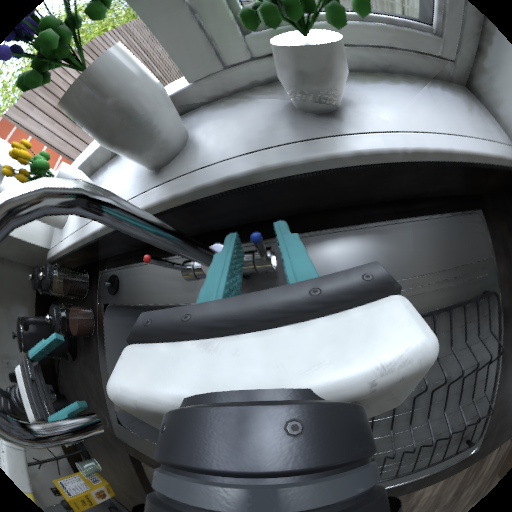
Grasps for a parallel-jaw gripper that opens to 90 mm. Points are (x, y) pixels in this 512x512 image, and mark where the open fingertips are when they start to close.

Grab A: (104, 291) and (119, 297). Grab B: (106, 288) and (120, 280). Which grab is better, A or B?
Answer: B

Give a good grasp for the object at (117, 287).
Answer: [[111, 299], [115, 270]]

